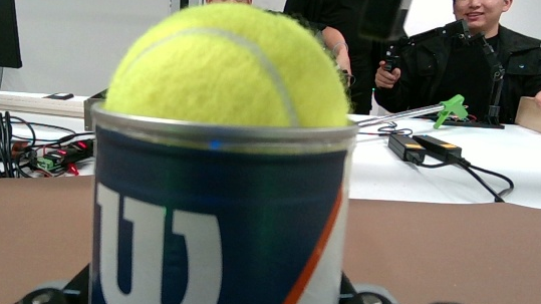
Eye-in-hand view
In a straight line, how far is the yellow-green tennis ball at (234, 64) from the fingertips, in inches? It's 4.3 in.
